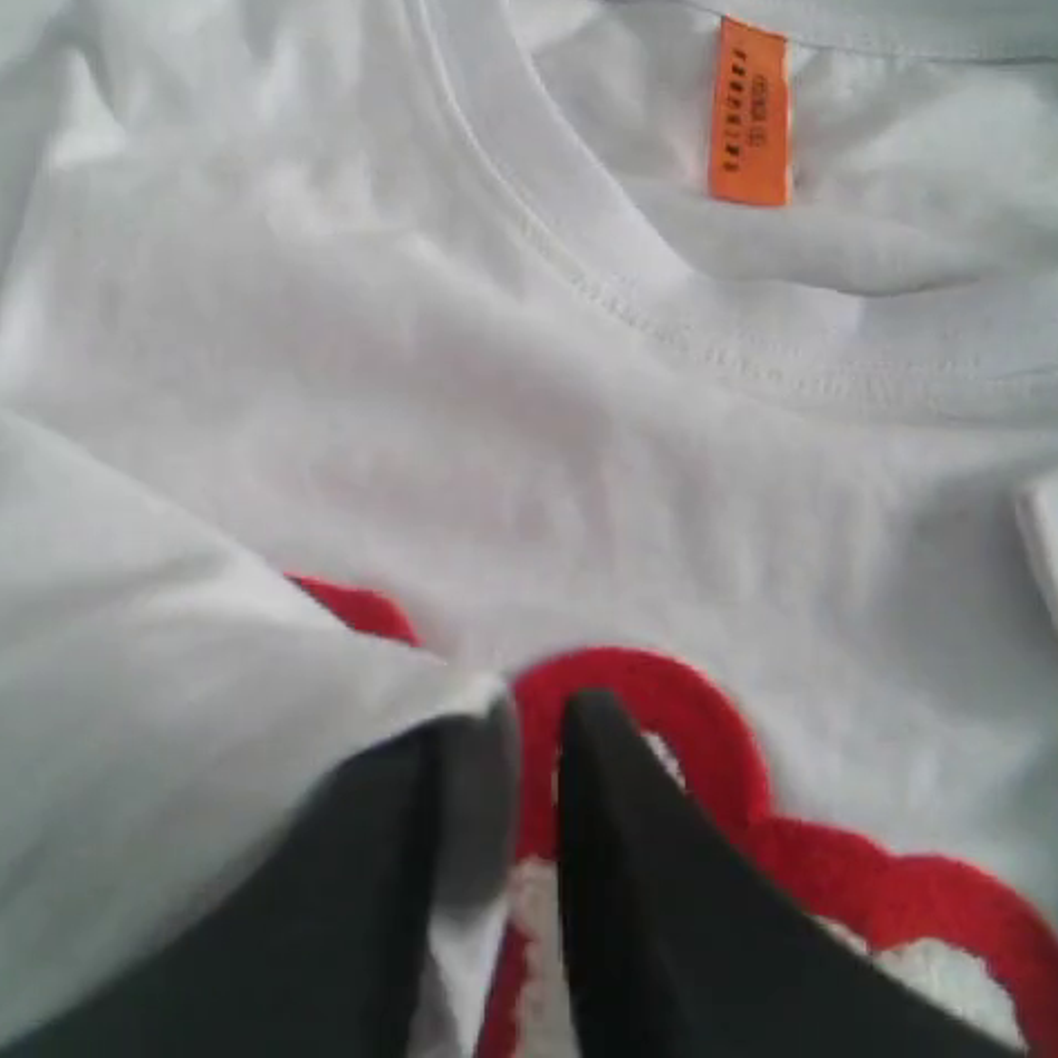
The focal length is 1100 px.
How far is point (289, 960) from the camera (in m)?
0.068
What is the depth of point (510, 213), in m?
0.197
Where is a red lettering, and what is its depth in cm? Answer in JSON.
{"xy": [695, 724], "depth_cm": 15.6}
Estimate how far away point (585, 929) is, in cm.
9.7
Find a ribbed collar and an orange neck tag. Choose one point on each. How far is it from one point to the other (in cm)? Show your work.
Ribbed collar: pixel (809, 320), depth ≈ 18.9 cm
Orange neck tag: pixel (751, 110), depth ≈ 21.5 cm
Offset in the image plane ≈ 4.5 cm
Depth offset = 21.5 − 18.9 = 2.6 cm
Distance = √(offset in the image plane² + depth offset²) = √(4.5² + 2.6²) = 5.2 cm
